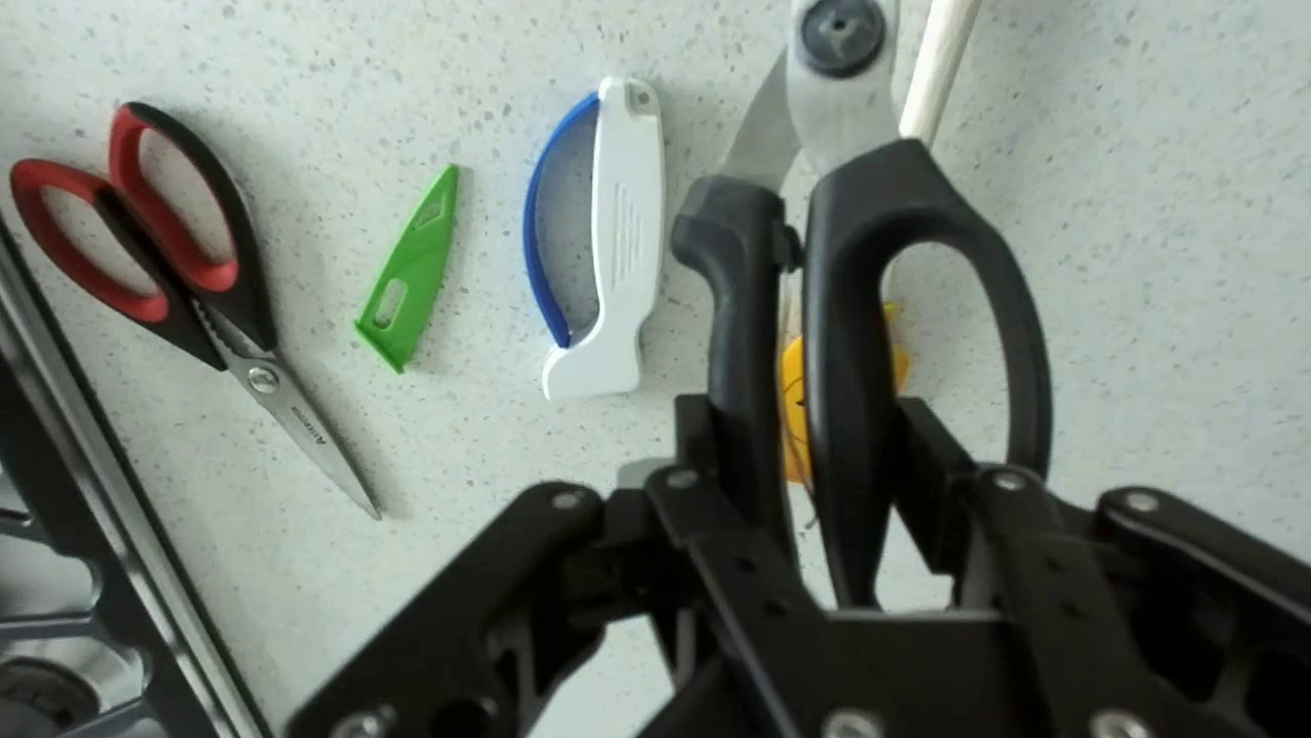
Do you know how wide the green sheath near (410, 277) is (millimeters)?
That'd be about 25 millimeters.

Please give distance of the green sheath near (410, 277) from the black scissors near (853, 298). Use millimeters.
About 241 millimeters apart.

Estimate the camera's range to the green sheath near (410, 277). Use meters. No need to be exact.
I'd say 0.34 meters.

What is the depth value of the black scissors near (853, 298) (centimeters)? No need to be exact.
I'd estimate 15 centimeters.

